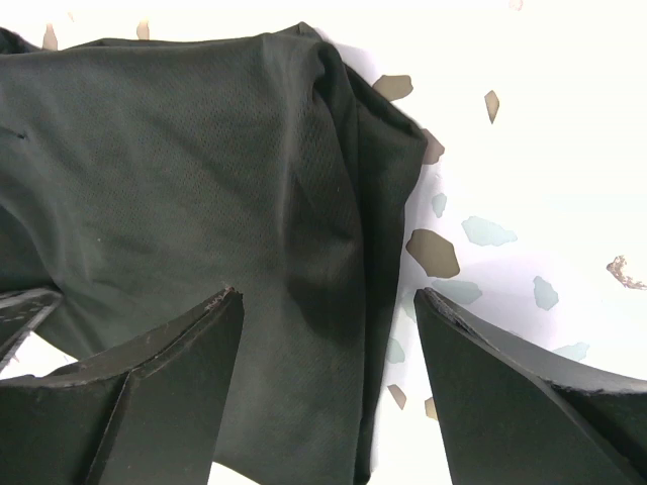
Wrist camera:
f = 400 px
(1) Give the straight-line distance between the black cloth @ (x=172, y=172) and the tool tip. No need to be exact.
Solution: About 0.09 meters.
